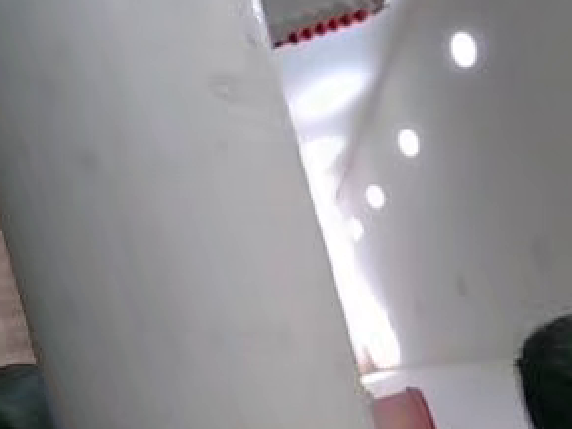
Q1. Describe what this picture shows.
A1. A blurry, tilted view shows a large plain grey-white panel in front of a pale surface with a row of bright round lights, with a row of red bumps at the top and a reddish object at the bottom.

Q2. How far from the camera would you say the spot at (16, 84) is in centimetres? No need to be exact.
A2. From where the picture was taken, the spot at (16, 84) is about 8 centimeters away.

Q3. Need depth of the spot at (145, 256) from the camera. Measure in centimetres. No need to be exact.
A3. The spot at (145, 256) is at a depth of 7 centimeters.

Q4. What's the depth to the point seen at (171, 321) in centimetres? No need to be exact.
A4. The distance between the lens and the point seen at (171, 321) is 7 centimeters.

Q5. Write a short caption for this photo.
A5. Tilted view past a pale panel

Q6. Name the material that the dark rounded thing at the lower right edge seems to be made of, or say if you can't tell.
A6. Can't tell; too dark and blurry

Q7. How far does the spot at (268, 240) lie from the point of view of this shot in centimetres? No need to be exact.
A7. From the lens, the spot at (268, 240) is about 8 centimeters away.

